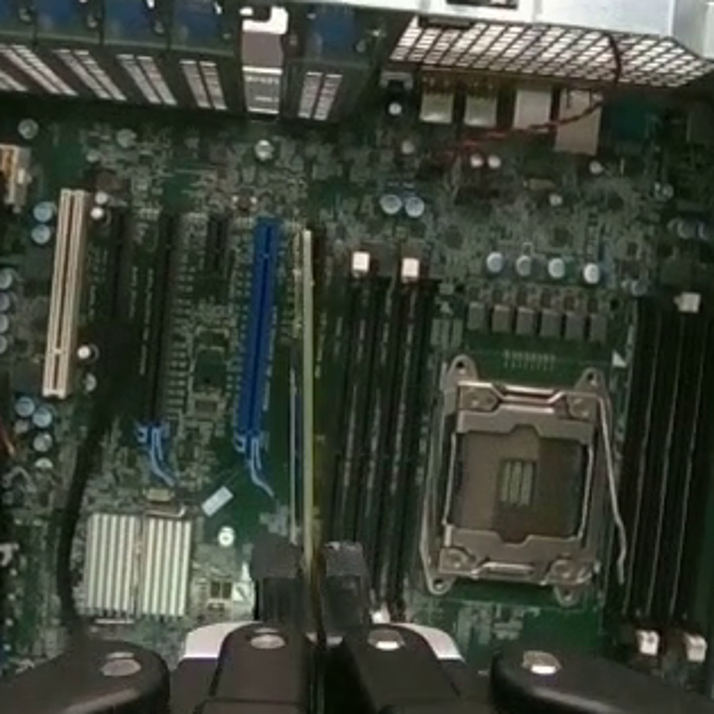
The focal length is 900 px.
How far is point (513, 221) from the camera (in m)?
0.38
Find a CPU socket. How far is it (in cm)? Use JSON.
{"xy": [520, 470], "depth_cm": 38.0}
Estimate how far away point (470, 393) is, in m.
0.38
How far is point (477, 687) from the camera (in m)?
0.10
